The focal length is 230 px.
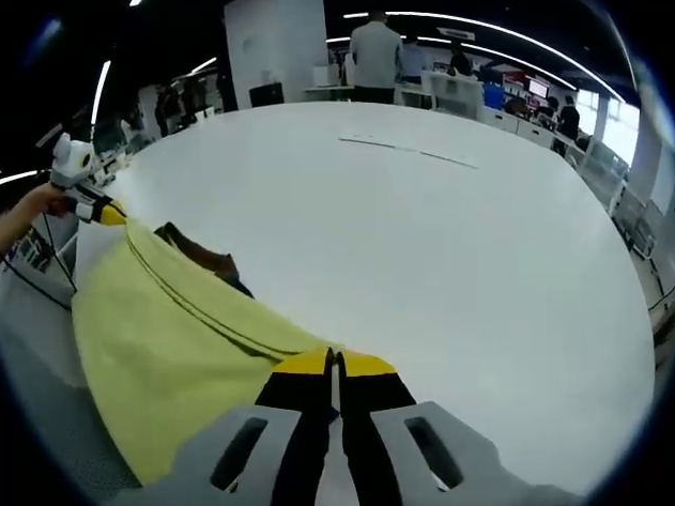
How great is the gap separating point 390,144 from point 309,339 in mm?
407

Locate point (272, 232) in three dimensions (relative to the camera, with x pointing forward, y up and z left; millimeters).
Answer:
(231, 21, 69)

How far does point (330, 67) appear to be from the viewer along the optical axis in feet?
6.291

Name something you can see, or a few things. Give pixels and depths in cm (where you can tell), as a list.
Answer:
- garment [157, 325]: 13.7 cm
- table [447, 261]: 18.7 cm
- person [373, 52]

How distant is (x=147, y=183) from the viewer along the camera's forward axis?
0.437 metres

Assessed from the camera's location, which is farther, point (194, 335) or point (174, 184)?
point (174, 184)

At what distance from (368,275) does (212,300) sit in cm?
12.8

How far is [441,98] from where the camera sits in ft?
4.459

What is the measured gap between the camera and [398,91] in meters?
1.760

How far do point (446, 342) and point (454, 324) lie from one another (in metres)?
0.016

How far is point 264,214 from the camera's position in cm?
25.7

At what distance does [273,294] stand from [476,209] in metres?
0.253

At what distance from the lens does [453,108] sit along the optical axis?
1347 millimetres

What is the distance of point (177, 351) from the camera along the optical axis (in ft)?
0.394

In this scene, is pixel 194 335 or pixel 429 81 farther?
pixel 429 81

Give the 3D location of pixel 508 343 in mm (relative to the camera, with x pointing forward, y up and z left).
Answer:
(123, -68, -128)

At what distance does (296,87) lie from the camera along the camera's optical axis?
2305mm
